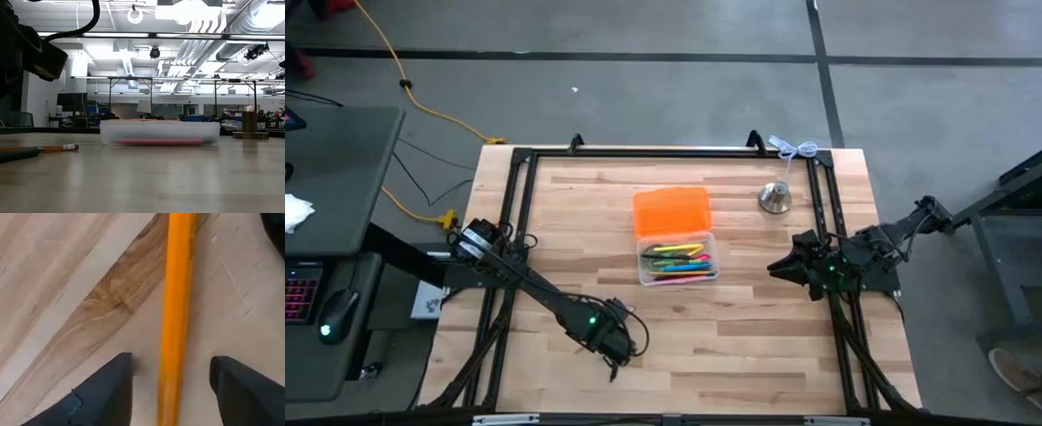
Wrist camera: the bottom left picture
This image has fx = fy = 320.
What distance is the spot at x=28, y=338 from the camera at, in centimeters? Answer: 10.8cm
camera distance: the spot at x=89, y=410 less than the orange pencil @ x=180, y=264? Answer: yes
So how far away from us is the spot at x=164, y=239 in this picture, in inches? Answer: 3.8in
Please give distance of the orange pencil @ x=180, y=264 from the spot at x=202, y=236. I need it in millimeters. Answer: 12mm
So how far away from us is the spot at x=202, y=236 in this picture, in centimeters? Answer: 9.4cm
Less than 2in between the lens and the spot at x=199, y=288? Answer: no
